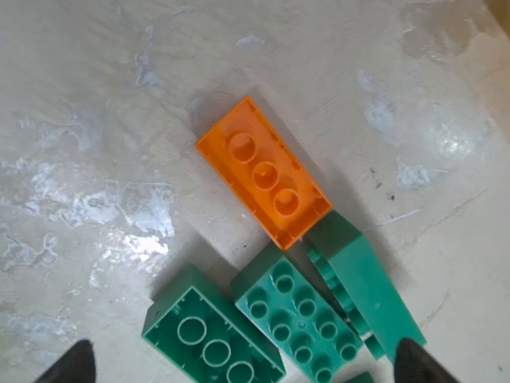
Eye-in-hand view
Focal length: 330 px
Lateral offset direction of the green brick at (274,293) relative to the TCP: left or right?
Right
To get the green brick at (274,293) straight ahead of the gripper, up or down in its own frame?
Down
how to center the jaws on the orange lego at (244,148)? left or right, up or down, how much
0.001 m right and 0.025 m up
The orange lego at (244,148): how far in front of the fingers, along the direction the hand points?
0.077 m
